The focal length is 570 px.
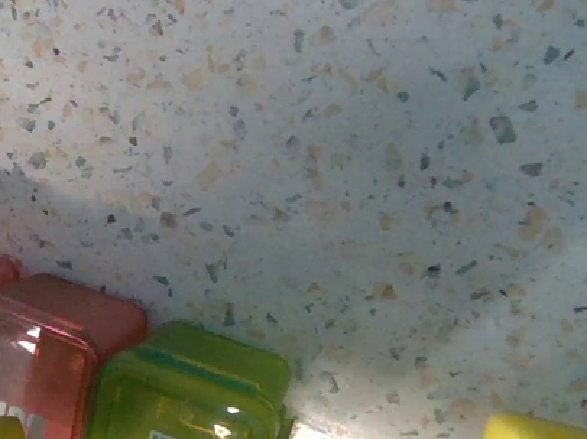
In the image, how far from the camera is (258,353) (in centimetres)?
10.1

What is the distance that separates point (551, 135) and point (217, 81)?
0.179 feet

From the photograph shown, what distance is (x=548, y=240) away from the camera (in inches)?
3.67

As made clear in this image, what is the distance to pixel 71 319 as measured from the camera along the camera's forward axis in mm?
90

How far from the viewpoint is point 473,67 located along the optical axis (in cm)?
9.2

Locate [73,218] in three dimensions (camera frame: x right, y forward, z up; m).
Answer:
(-0.043, 0.107, 0.000)

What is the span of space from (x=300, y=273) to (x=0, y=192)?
0.062 metres

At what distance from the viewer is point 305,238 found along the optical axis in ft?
0.328

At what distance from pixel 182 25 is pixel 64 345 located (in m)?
0.058

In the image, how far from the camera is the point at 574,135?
91 millimetres

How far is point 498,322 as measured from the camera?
97 mm

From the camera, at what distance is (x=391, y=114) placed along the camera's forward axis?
0.310 ft

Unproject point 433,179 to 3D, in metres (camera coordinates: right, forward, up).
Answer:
(0.023, 0.095, 0.006)

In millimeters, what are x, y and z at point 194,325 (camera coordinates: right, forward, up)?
(-19, 105, -20)

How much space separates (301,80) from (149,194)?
0.113ft

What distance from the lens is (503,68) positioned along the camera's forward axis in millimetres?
91

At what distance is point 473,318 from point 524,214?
1.9 centimetres

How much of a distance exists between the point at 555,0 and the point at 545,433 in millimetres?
64
